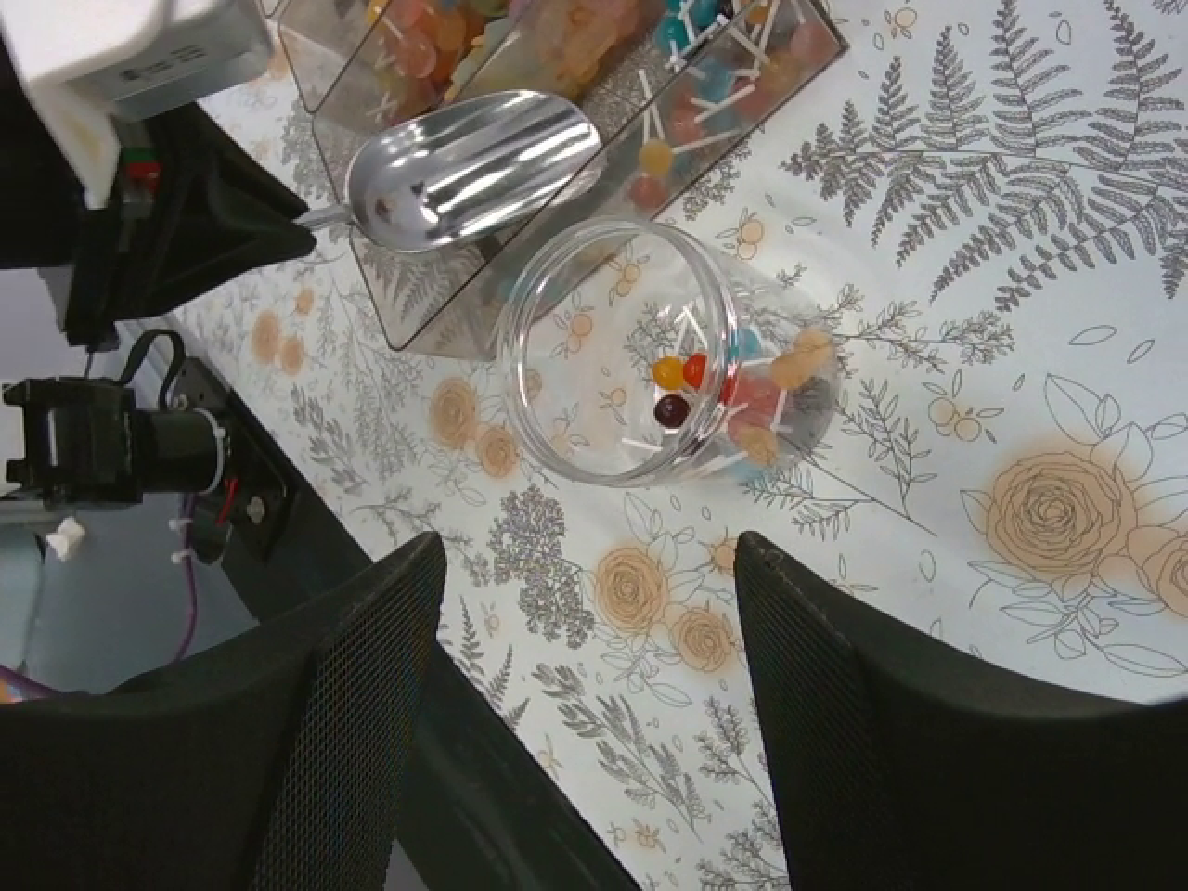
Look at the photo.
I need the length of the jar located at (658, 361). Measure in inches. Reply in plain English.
The estimated length of the jar located at (658, 361) is 4.9 in.
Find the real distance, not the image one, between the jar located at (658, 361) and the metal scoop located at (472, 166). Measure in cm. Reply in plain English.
The distance from the jar located at (658, 361) to the metal scoop located at (472, 166) is 11.3 cm.
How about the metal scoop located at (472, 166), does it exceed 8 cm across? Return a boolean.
False
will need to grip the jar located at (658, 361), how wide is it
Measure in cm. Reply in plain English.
A gripper closing on the jar located at (658, 361) needs an opening of about 7.4 cm.
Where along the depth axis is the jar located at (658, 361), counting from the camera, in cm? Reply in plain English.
The jar located at (658, 361) has a depth from the camera of 32.6 cm.
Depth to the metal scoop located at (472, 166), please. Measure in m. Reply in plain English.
The metal scoop located at (472, 166) appears at a camera distance of 0.300 m.
